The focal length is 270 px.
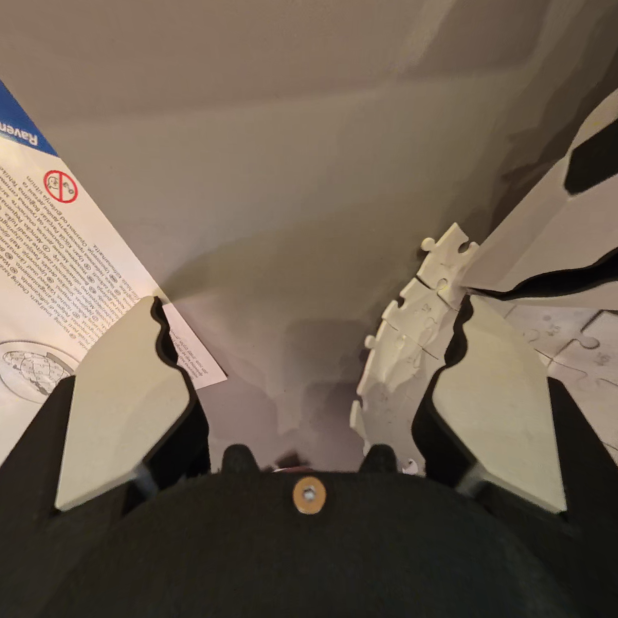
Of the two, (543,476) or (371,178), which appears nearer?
(543,476)

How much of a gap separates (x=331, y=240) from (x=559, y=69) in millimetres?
97

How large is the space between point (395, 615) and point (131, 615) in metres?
0.036

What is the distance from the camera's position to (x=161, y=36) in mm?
89

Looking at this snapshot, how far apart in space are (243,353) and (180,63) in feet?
0.399

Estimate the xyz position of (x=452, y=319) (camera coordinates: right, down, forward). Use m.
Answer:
(0.072, 0.005, 0.136)

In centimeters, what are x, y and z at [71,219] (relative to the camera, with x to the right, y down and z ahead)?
(-9.9, -3.7, 11.5)

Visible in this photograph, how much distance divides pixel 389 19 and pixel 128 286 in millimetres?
145

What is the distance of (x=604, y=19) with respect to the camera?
86 millimetres

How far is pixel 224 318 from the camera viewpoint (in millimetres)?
138

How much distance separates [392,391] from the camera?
0.448ft

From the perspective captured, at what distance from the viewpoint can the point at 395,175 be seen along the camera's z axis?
0.108 m

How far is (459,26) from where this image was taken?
0.287ft

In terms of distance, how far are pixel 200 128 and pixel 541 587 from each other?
14.3cm

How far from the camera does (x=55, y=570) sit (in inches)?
1.77

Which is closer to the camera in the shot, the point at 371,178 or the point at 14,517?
the point at 14,517

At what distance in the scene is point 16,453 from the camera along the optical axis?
2.38 inches

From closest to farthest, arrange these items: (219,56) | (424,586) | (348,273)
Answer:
1. (424,586)
2. (219,56)
3. (348,273)

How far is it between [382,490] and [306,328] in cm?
9.5

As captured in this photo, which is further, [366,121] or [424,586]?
[366,121]

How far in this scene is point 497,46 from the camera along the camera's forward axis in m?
0.090

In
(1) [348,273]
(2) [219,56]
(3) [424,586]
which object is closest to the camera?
(3) [424,586]

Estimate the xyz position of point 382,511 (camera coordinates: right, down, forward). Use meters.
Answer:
(0.013, 0.035, 0.047)
